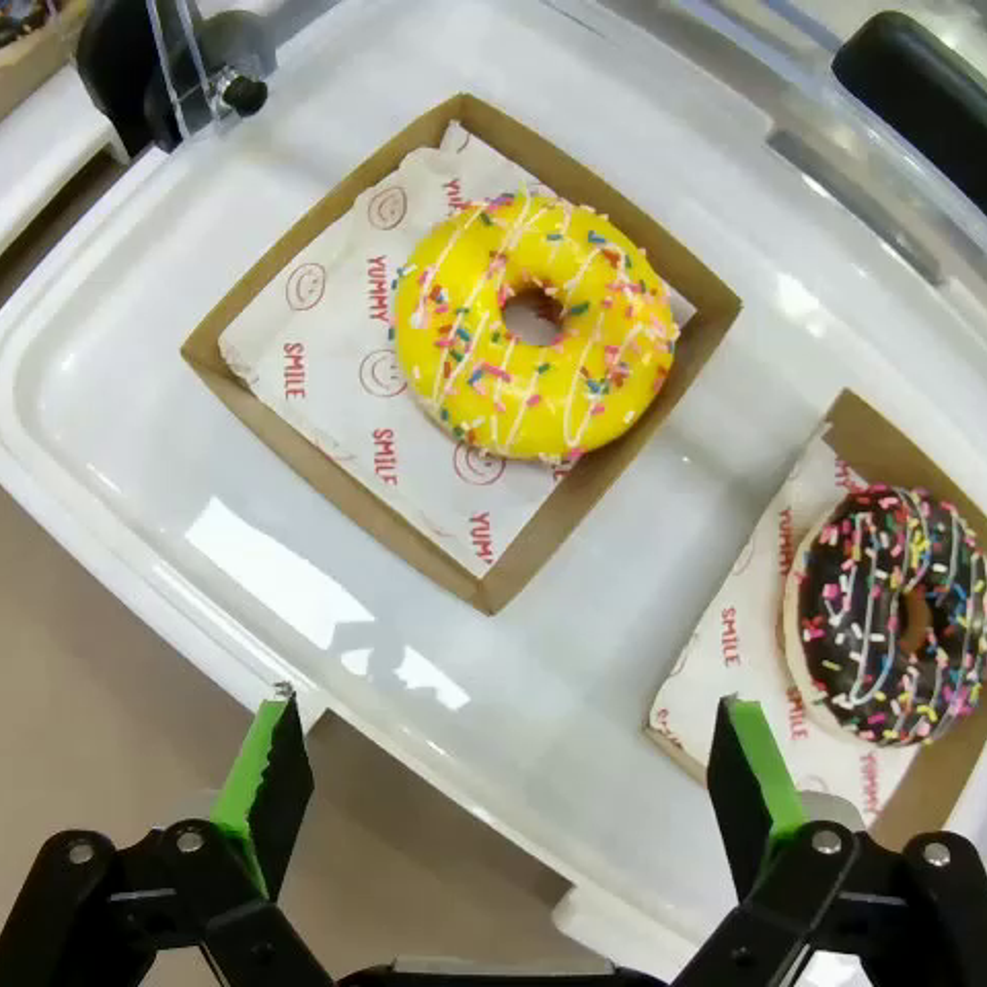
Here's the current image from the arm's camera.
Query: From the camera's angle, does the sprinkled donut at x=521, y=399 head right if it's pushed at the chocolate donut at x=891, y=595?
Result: yes
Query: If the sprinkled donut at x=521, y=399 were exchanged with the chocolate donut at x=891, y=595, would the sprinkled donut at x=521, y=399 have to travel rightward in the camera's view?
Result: yes
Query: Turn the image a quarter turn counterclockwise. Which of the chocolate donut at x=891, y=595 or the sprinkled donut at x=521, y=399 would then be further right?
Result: the chocolate donut
